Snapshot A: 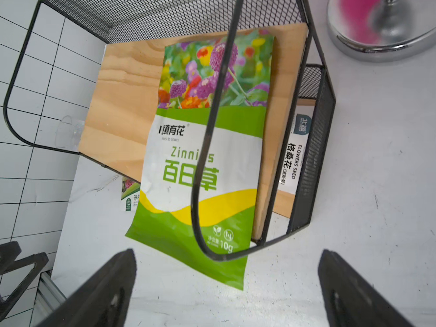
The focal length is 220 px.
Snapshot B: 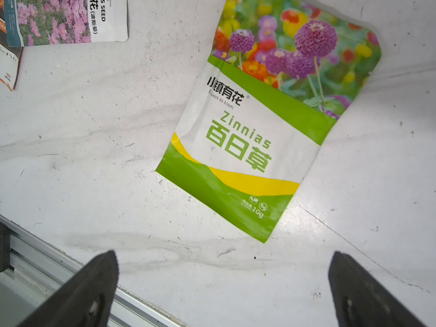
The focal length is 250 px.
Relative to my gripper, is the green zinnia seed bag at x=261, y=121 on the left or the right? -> right
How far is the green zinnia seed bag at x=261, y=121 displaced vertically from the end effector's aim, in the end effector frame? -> up: 4 mm
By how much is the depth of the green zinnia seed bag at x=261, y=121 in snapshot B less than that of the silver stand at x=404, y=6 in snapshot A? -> 57 mm
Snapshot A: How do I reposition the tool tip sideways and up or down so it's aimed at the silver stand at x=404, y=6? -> right: 201 mm, up: 101 mm
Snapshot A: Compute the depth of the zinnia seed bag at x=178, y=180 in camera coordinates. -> ~183 mm
